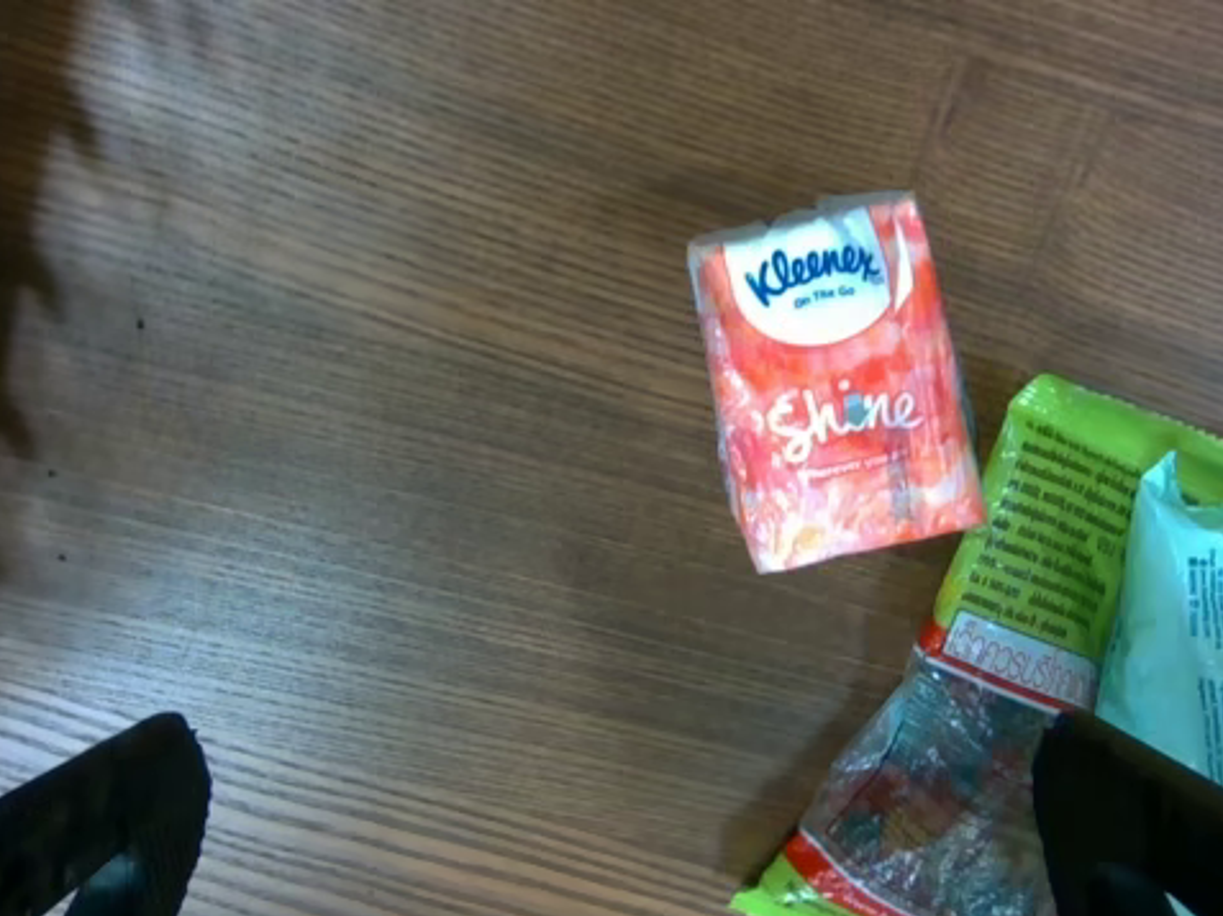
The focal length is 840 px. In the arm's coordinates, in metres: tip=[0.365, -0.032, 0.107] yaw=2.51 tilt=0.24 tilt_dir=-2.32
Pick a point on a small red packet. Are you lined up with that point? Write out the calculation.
Small red packet: pixel (847, 458)
Where the gripper would land: (609, 492)
Gap right in the picture: about 0.051 m
Gap up in the picture: about 0.017 m
Picture right, in the arm's axes = (cos(yaw), sin(yaw)) = (cos(2.51), sin(2.51)) = (-0.807, 0.590)
Picture up, in the arm's axes = (-sin(yaw), cos(yaw)) = (-0.590, -0.807)
Move = gap right * picture right + gap up * picture up = 0.051 * (-0.807, 0.590) + 0.017 * (-0.590, -0.807) = (-0.051, 0.016) m
Goal = tip + move = (0.365, -0.032) + (-0.051, 0.016) = (0.314, -0.016) m
Distance to move = sqrt((-0.051)^2 + 0.016^2) = 0.053 m
Lined up (within 0.02 m)? 0.053 >= 0.02, so no
